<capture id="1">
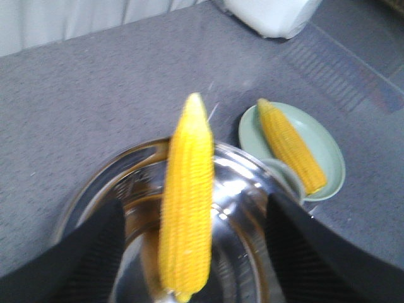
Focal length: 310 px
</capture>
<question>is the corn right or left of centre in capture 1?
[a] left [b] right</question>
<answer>[b] right</answer>
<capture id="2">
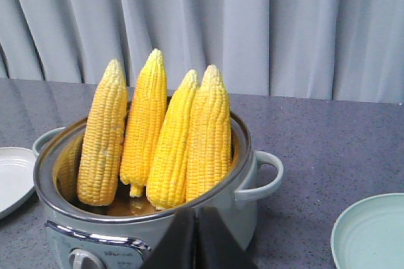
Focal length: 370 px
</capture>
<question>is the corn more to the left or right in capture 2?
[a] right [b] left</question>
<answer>[b] left</answer>
